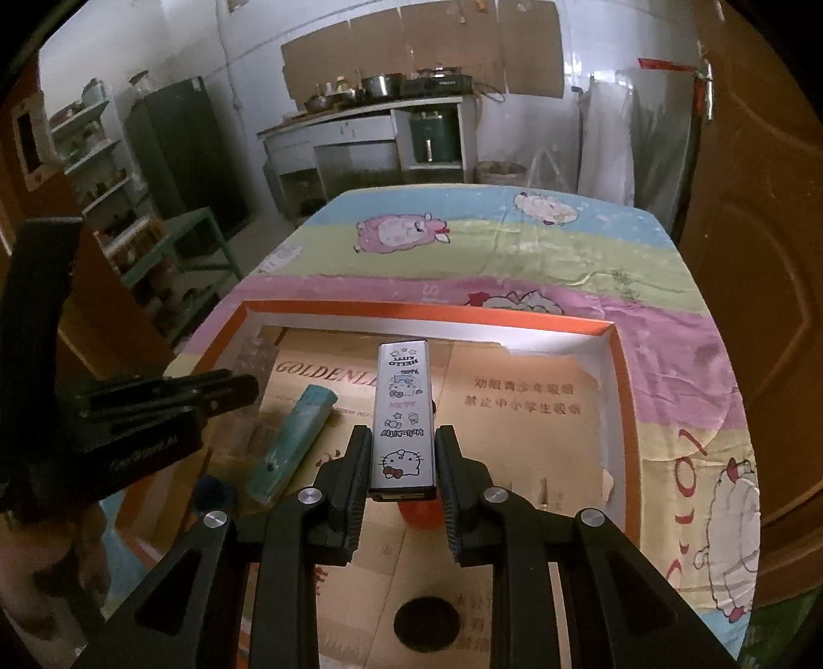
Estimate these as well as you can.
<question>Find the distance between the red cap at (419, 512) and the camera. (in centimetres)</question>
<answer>13.9 centimetres</answer>
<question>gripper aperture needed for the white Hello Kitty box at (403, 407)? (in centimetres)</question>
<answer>2.5 centimetres</answer>
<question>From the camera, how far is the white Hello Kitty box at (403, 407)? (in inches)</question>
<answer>5.1 inches</answer>
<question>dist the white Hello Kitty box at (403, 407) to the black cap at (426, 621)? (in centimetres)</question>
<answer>10.2 centimetres</answer>
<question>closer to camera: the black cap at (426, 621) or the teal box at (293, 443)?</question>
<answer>The black cap</answer>
